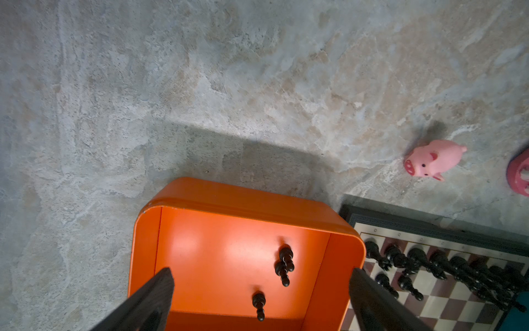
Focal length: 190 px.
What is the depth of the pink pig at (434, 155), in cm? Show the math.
Physical size ≈ 3.6 cm
Edge pixels: (431, 176), (438, 139)
Size in pixels = √((438 - 431)² + (176 - 139)²) = 38 px
Depth = focal length · physical size / size in pixels = 190 · 3.6 / 38 = 18.0 cm
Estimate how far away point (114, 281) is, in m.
0.198
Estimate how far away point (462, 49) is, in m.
0.188
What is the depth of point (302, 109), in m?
0.183
